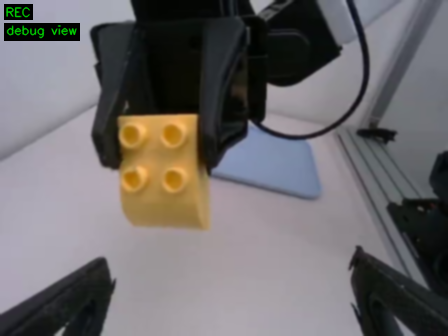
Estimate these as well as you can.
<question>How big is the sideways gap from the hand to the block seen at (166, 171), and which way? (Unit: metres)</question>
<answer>Left: 0.023 m.</answer>
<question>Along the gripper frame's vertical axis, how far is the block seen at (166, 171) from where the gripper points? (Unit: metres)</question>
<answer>Up: 0.030 m.</answer>
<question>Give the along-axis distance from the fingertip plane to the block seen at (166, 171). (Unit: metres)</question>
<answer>0.017 m.</answer>
